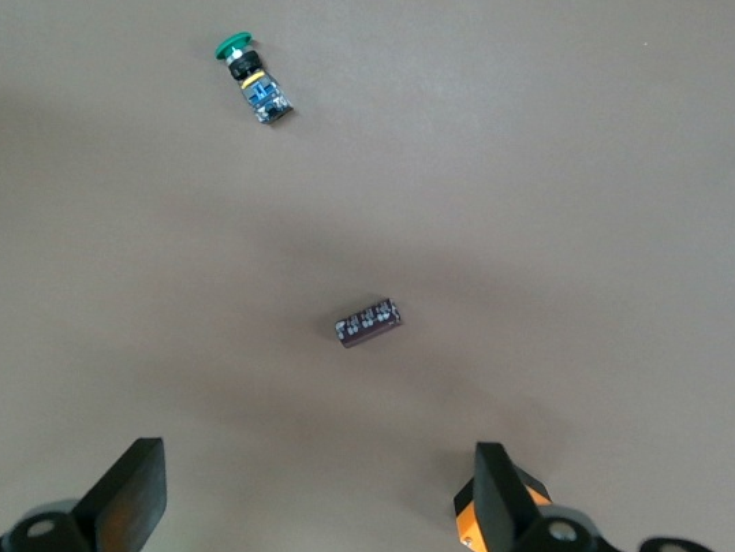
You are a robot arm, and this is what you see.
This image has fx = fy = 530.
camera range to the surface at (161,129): 51.5 cm
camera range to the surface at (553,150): 50.2 cm
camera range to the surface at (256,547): 62.3 cm
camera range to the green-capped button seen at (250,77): 46.7 cm
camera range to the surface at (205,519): 61.8 cm
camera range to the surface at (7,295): 56.4 cm
